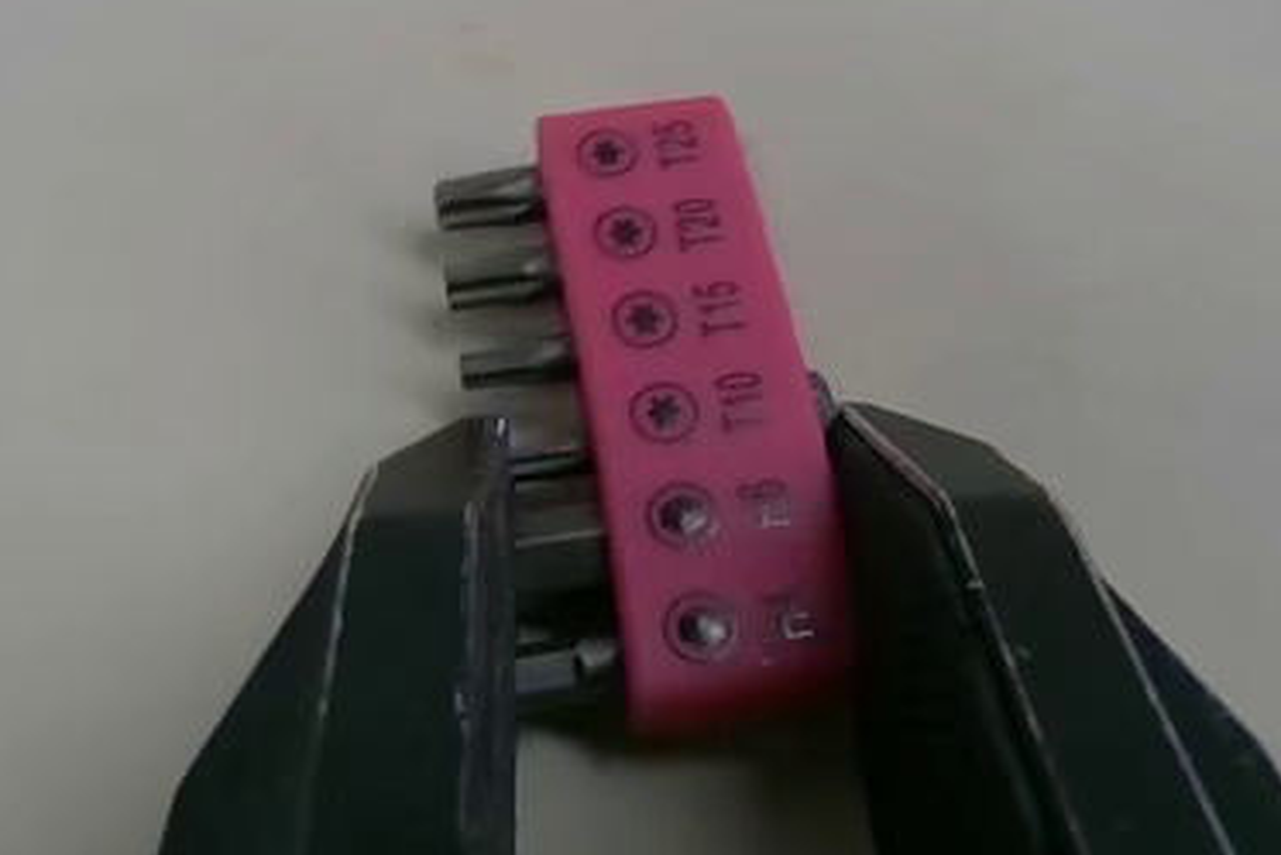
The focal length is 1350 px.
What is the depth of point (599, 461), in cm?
9.1
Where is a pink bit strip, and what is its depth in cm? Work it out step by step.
Pixel: (719, 509)
Endpoints: (593, 426), (810, 390)
Apparent size = √((810 − 593)² + (426 − 390)²) = 220 px
True size ≈ 1.5 cm
Distance from the camera = focal length × true size / apparent size = 1350 × 1.5 / 220 = 9.2 cm
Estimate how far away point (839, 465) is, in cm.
8.9
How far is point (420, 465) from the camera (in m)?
0.081
